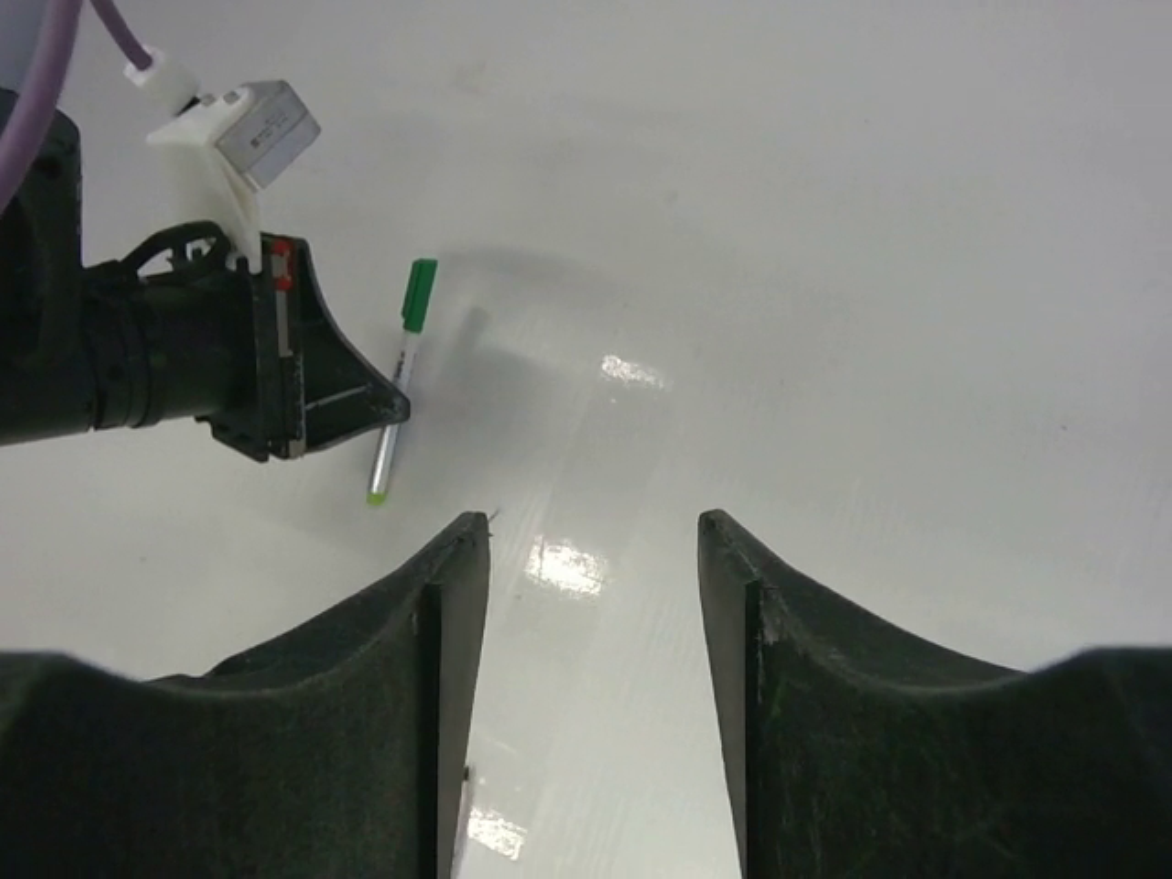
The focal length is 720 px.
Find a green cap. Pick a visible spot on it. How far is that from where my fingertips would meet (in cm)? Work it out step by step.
Where the fingertips would meet: at (592, 525), depth ≈ 15.0 cm
Green cap: at (422, 282), depth ≈ 39.3 cm
Ahead = object depth - fingertip depth = 39.3 - 15.0 = 24.3 cm
Right of the fingertips ≈ -9.5 cm
Down from the fingertips ≈ -10.7 cm
Distance = √(ahead² + right² + down²) = √(24.3² + (-9.5)² + (-10.7)²) = 28.2 cm
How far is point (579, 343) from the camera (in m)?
0.41
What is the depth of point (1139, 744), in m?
0.03
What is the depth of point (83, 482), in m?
0.47
